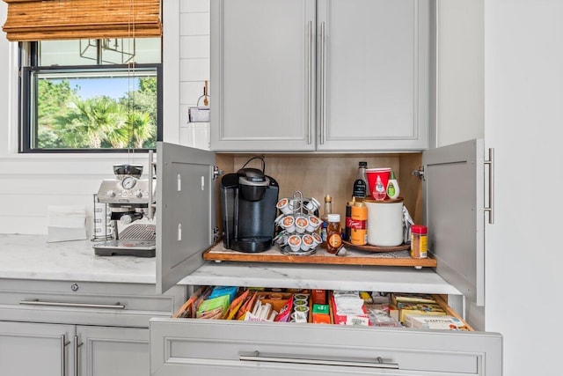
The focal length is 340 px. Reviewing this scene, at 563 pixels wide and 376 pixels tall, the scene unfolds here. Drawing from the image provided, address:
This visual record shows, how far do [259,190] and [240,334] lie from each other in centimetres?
55

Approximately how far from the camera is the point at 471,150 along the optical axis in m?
0.93

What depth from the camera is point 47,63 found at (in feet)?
6.63

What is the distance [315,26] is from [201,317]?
3.80 feet

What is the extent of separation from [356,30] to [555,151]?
80 centimetres

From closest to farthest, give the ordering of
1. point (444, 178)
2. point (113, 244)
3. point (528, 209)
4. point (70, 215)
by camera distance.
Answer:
point (528, 209), point (444, 178), point (113, 244), point (70, 215)

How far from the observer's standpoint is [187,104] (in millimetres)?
1813

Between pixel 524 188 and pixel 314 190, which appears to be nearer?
pixel 524 188

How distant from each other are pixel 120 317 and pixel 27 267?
0.41 metres

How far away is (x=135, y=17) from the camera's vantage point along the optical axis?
5.92 feet

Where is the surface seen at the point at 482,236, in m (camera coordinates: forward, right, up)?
(0.92, 0.55, -0.13)

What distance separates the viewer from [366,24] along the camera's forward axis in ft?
4.31

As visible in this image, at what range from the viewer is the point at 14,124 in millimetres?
1943

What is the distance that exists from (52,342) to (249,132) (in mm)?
1083

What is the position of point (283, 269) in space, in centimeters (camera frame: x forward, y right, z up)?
(129, 1, -31)

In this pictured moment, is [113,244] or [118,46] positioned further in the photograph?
[118,46]

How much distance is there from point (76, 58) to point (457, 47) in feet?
6.73

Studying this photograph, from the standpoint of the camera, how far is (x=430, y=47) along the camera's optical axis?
131cm

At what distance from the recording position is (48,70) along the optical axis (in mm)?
2000

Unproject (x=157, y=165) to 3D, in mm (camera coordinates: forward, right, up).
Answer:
(981, -362, 67)

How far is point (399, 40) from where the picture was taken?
1.31m

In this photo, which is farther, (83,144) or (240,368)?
(83,144)

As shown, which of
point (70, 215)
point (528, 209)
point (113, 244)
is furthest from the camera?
point (70, 215)
